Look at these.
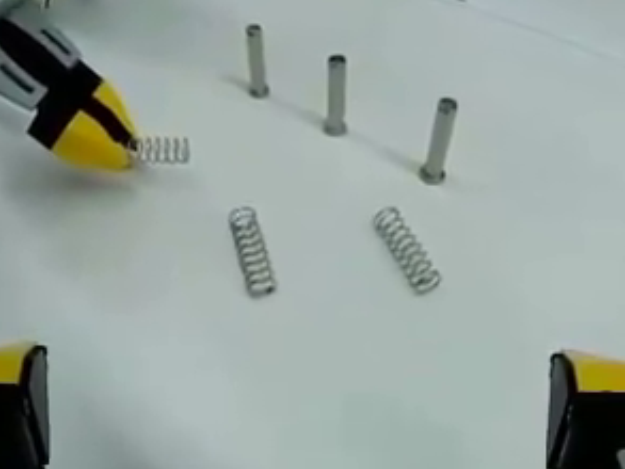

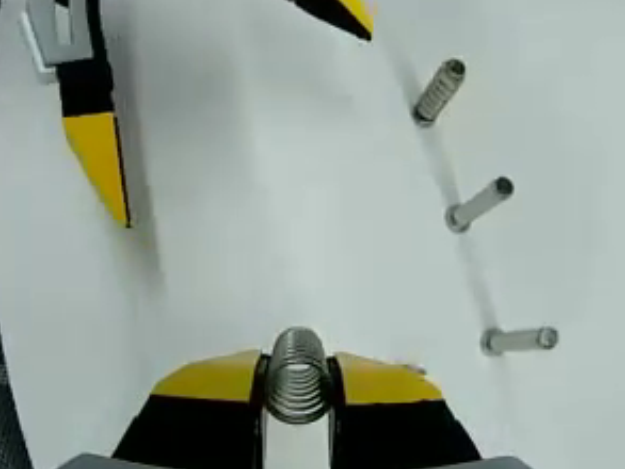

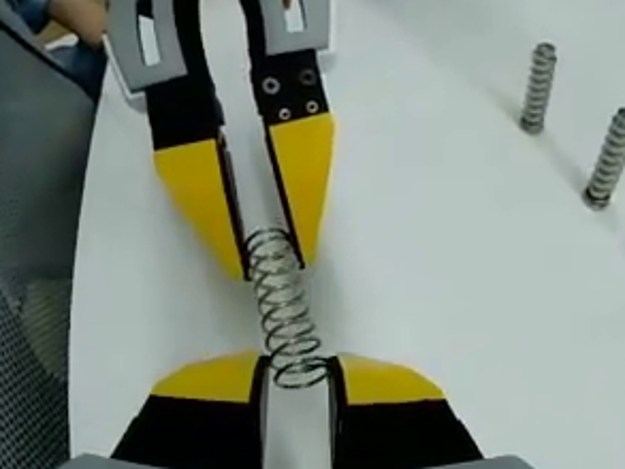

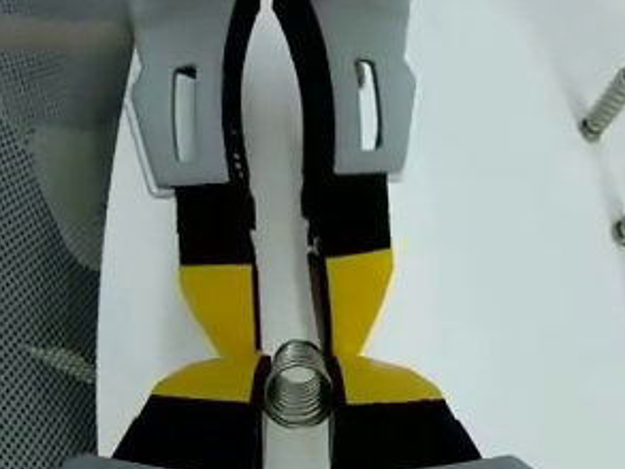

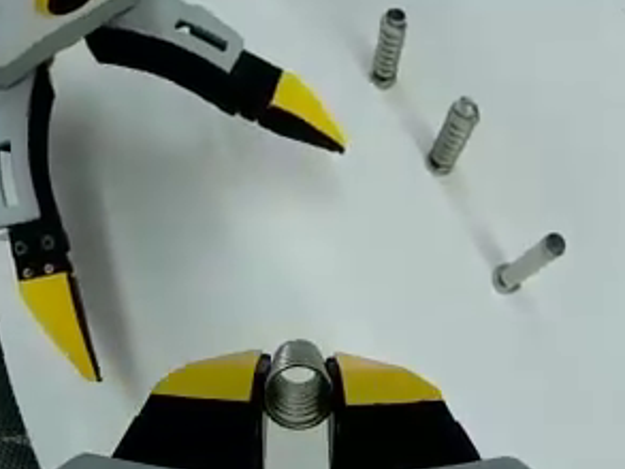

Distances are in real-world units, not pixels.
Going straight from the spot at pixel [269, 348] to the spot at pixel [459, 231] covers 0.119 meters.
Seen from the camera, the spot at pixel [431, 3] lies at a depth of 0.307 meters.
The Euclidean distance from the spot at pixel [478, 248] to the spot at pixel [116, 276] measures 0.199 meters.
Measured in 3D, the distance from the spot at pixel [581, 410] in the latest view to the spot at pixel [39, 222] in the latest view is 0.278 meters.
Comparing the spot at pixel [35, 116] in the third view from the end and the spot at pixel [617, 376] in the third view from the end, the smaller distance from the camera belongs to the spot at pixel [617, 376] in the third view from the end.
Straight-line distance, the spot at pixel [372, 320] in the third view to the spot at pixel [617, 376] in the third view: 0.113 meters.
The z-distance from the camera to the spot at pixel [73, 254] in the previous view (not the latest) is 0.228 meters.
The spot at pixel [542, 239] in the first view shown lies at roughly 0.251 meters from the camera.
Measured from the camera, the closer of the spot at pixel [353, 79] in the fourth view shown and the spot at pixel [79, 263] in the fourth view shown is the spot at pixel [353, 79] in the fourth view shown.
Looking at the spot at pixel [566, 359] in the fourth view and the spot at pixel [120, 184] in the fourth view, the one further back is the spot at pixel [120, 184] in the fourth view.
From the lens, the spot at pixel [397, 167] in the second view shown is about 0.268 meters away.
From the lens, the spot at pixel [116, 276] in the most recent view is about 0.231 meters away.
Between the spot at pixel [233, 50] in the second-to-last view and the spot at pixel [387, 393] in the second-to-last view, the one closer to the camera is the spot at pixel [387, 393] in the second-to-last view.
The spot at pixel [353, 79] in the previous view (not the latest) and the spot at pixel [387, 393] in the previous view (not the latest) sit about 0.084 meters from each other.
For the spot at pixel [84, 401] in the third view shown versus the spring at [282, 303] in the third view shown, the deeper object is the spot at pixel [84, 401] in the third view shown.
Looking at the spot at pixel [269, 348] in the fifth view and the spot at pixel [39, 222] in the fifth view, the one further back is the spot at pixel [269, 348] in the fifth view.
